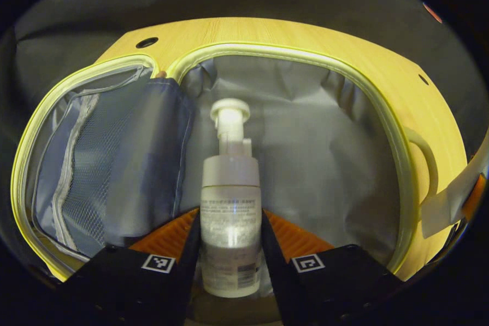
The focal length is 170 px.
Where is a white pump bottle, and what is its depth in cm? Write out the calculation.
Location: (230, 192)
Edge pixels: (201, 198), (260, 198)
Size in the image = 260 − 201 = 59 px
Actual size ≈ 4.1 cm
Depth = focal length × actual size ÷ size in the image = 170 × 4.1 ÷ 59 = 11.8 cm
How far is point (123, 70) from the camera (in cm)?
18.5
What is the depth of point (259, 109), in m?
0.20
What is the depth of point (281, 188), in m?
0.16
